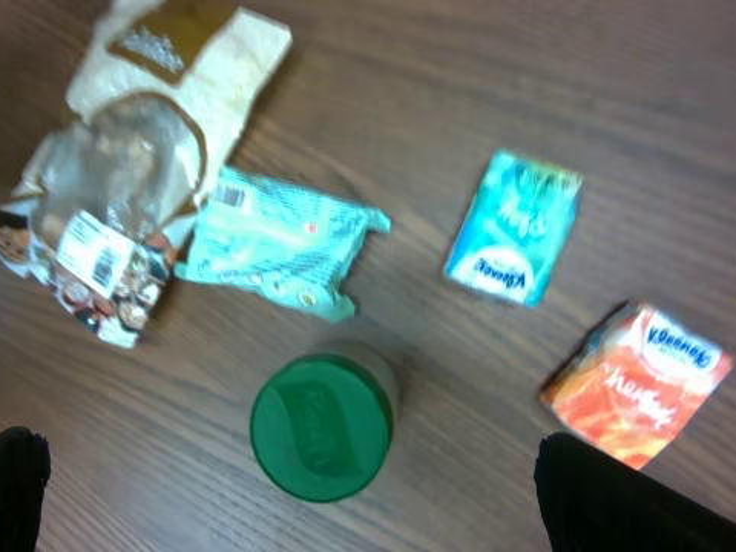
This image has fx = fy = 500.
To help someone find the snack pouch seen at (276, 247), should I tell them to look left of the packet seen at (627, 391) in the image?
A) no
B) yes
B
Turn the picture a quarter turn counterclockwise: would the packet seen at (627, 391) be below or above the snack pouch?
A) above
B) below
A
